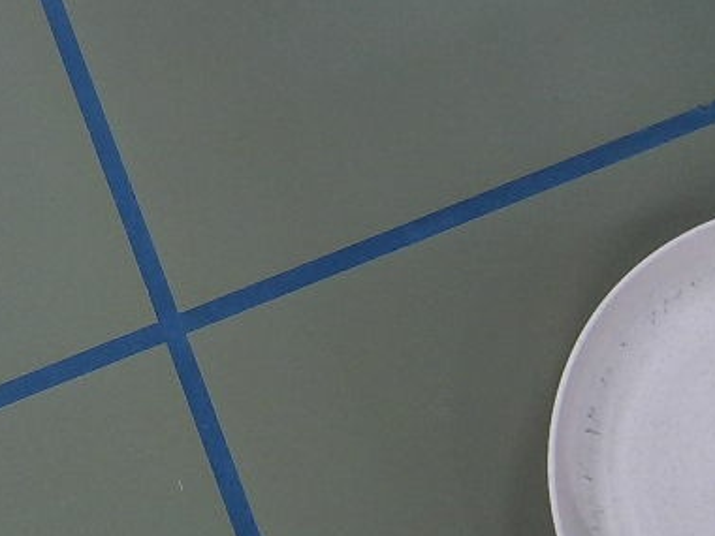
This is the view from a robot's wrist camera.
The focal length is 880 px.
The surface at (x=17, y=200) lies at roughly 15.7 in from the camera.
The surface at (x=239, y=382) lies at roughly 15.3 in from the camera.
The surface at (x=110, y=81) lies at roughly 16.1 in from the camera.
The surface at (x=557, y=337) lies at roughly 15.7 in from the camera.
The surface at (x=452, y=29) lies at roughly 16.3 in from the camera.
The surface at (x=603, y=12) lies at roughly 16.4 in from the camera.
